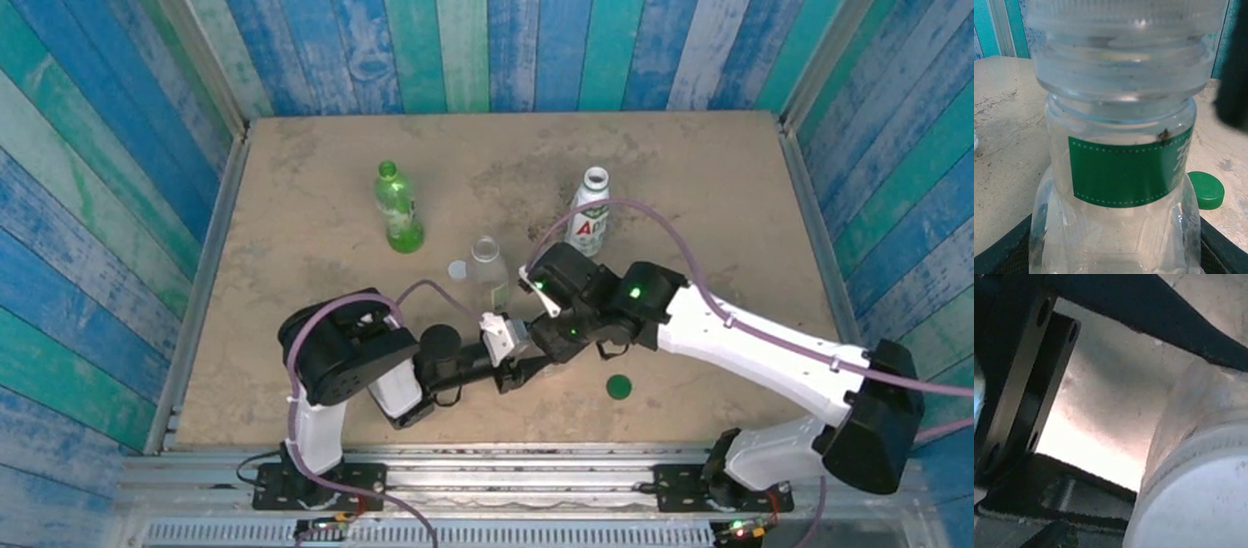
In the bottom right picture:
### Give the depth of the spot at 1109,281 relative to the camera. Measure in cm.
I'd say 12.8 cm.

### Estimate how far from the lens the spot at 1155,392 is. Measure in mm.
It's 241 mm away.

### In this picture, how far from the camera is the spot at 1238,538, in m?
It's roughly 0.074 m from the lens.

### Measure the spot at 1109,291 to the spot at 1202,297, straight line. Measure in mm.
Around 114 mm.

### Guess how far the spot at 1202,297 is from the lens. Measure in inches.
That's 9.1 in.

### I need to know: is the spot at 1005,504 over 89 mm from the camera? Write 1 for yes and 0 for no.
1

